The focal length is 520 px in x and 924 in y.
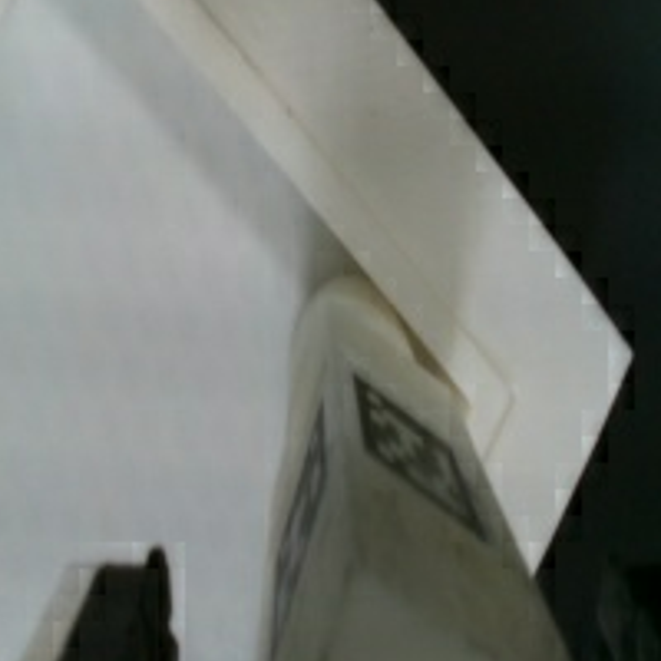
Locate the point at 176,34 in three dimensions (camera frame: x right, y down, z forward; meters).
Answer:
(-0.031, -0.033, 0.106)

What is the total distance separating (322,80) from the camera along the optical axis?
0.353ft

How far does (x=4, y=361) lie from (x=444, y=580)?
129 millimetres

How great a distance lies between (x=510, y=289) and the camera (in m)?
0.115

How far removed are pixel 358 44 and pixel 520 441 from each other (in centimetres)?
6.3

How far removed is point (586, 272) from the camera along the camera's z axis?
0.143m

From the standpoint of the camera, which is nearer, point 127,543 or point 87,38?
point 87,38

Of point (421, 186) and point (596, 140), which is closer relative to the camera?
point (421, 186)

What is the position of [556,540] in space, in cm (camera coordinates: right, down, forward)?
(6.8, 3.5, 15.5)

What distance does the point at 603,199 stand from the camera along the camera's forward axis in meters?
0.140

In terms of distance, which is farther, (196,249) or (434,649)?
(196,249)

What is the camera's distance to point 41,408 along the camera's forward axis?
144mm

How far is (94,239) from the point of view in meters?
0.137

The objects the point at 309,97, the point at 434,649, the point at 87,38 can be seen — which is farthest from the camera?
the point at 87,38

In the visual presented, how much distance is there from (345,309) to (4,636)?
0.116m

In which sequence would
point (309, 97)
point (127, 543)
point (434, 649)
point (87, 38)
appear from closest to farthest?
1. point (434, 649)
2. point (309, 97)
3. point (87, 38)
4. point (127, 543)

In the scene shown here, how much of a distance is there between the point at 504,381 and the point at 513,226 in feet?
0.066

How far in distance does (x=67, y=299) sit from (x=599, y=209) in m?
0.143

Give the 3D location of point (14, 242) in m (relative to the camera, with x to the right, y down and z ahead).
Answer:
(-0.081, -0.013, 0.137)

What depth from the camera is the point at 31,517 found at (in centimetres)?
14.9

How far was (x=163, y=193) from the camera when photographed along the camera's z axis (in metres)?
0.136

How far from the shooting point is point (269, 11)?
10.6 centimetres
